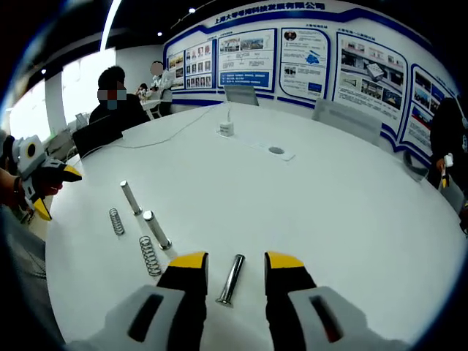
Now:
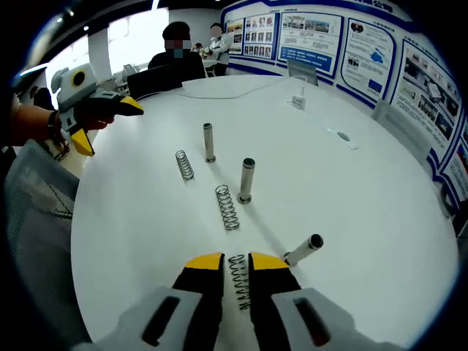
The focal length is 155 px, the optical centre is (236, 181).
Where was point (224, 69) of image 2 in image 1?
[168, 107]
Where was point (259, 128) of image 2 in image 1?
[184, 168]
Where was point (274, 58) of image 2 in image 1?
[215, 86]
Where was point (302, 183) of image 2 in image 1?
[222, 216]
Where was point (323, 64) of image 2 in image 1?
[262, 81]
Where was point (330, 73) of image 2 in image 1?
[270, 88]
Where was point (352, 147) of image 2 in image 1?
[287, 158]
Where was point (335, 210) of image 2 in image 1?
[263, 235]
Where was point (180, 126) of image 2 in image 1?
[116, 182]
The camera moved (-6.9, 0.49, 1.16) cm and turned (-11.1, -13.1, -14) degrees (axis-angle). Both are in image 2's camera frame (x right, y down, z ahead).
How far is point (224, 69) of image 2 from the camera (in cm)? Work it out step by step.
Same point in image 1: (168, 107)
Lens distortion: too large to triangulate
Depth ≈ 191.6 cm
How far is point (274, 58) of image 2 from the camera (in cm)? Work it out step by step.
Same point in image 1: (215, 86)
Lens distortion: too large to triangulate
Depth ≈ 212.9 cm
